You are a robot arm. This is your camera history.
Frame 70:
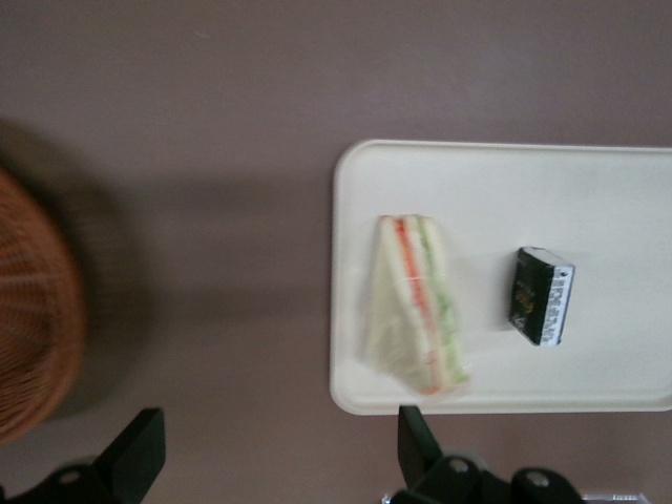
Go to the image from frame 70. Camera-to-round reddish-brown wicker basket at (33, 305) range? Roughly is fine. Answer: The depth is 14 inches.
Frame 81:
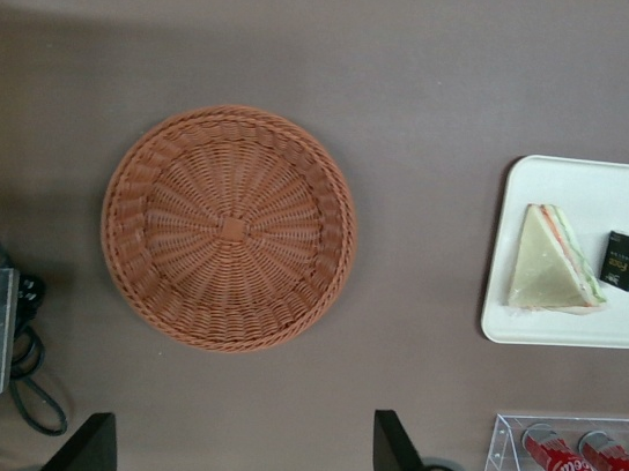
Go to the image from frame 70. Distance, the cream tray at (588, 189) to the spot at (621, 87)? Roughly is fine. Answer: Estimated: 3 inches.
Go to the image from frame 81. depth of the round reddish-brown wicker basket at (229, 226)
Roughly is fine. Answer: Roughly 22 inches from the viewpoint.
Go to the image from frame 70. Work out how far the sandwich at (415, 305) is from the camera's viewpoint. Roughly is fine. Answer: It's about 13 inches away.
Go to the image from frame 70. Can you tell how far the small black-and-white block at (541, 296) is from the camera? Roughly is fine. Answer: Its depth is about 14 inches.
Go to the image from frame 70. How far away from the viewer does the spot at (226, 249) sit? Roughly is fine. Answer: The camera is 14 inches from the spot at (226, 249).
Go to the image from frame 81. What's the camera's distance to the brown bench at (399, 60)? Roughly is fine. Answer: 22 inches or so.
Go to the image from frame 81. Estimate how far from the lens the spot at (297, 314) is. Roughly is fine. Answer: The camera is 22 inches from the spot at (297, 314).
